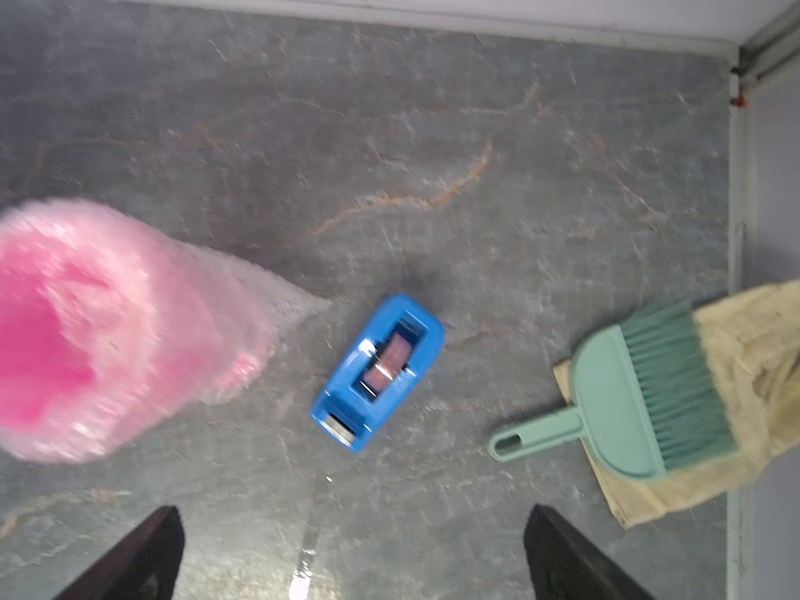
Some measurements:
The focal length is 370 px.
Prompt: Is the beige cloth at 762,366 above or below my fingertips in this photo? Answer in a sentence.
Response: The beige cloth at 762,366 appears above the fingertips in the photo.

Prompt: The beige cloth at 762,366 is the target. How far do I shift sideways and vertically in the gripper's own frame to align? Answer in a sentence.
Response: It's 35.1 centimeters right and 8.6 centimeters down in the gripper's frame.

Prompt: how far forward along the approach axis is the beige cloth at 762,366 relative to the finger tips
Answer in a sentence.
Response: Moving straight along its axis, the tool tip reaches the level of the beige cloth at 762,366 after 20.7 centimeters.

